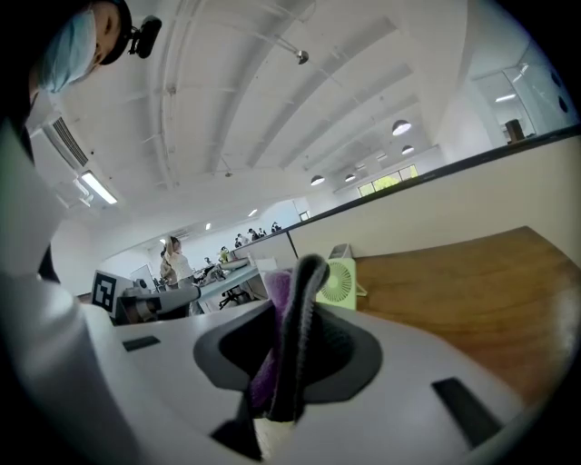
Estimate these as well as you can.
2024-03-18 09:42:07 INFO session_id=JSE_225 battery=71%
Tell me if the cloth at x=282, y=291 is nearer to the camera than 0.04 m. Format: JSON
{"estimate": false}

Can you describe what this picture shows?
A gripper holds a folded purple and grey cloth in a bright, white-ceilinged office, with a small green fan by a wooden surface, a person in a face mask at the upper left and more people in the background.

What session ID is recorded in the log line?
JSE_225

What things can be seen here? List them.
Gripper, cloth, small fan, wooden surface, low partition, ceiling lights, people, desks

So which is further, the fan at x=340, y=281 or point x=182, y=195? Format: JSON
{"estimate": "point x=182, y=195"}

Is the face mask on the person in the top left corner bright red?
No, it's light blue.

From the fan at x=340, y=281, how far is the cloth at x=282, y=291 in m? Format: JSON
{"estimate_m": 0.31}

